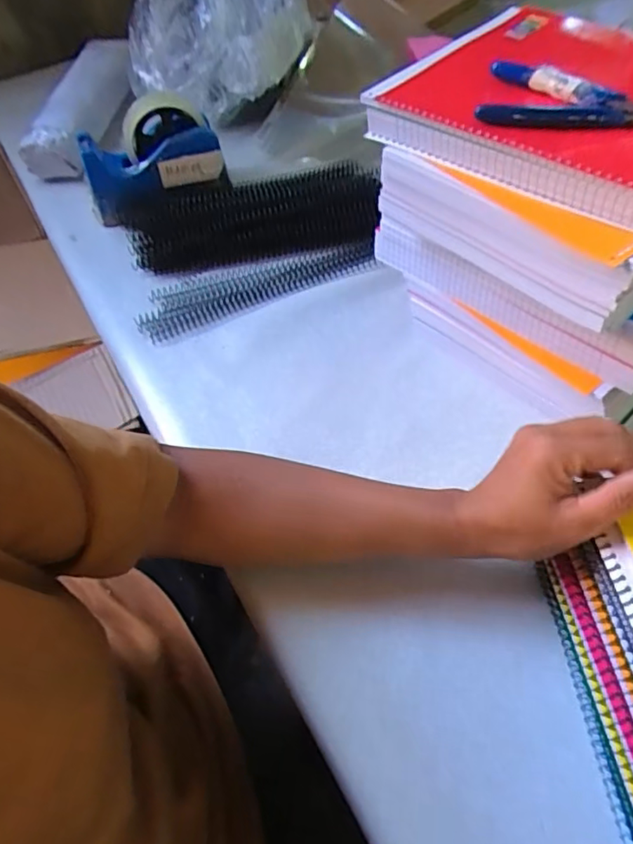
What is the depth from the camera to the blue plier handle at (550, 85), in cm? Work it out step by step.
Edges: (497, 60), (621, 102)
Physical size parallel to the image plane ≈ 8.9 cm
Size in the image = √((621 − 497)² + (102 − 60)²) = 131 px
Focal length ≈ 560 px
Depth = focal length × physical size ÷ size in the image = 560 × 8.9 ÷ 131 = 38.0 cm
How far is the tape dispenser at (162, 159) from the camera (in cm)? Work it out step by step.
Edges: (89, 187), (217, 135)
Physical size parallel to the image plane ≈ 15.5 cm
Size in the image = √((217 − 89)² + (187 − 135)²) = 138 px
Depth = focal length × physical size ÷ size in the image = 560 × 15.5 ÷ 138 = 62.9 cm
